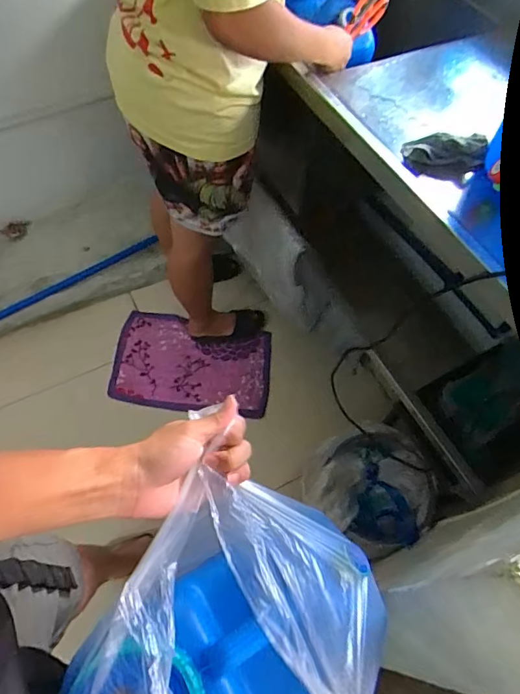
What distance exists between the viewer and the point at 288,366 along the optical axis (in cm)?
151.9

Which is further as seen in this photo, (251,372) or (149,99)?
(251,372)

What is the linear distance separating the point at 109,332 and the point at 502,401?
1.185 m

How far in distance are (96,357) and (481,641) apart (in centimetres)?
134.1

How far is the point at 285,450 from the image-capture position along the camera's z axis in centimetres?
133.7

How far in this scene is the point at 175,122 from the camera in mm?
878

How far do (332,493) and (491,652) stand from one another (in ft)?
2.217

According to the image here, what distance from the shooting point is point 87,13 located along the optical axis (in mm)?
1125

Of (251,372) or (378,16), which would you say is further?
(251,372)

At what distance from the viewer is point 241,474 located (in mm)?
449

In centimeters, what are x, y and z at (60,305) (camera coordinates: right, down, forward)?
(-67.0, -14.0, 157.9)

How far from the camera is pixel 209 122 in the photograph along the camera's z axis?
0.877m

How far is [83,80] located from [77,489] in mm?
1308

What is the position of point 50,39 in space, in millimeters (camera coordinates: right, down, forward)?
(-528, -775, 1184)

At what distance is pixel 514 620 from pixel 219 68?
2.789ft

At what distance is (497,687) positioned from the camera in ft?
1.438

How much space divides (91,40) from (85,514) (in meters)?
1.256

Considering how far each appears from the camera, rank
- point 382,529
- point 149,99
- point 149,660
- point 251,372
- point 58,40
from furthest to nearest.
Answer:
point 251,372
point 58,40
point 382,529
point 149,99
point 149,660

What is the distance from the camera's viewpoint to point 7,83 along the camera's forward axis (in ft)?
4.157

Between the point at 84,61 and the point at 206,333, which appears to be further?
the point at 206,333

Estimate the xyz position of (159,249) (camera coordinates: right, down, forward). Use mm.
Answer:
(-349, -340, 1636)

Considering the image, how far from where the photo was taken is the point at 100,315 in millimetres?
1587

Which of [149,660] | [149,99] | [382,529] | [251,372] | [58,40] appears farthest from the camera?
[251,372]
